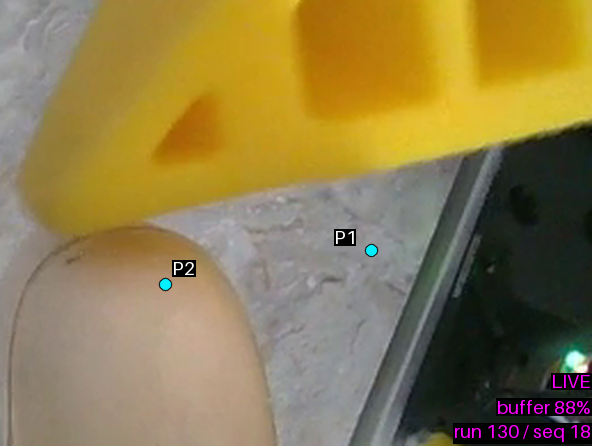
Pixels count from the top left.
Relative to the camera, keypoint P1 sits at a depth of 18.6 inches.
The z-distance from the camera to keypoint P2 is 3.0 inches.
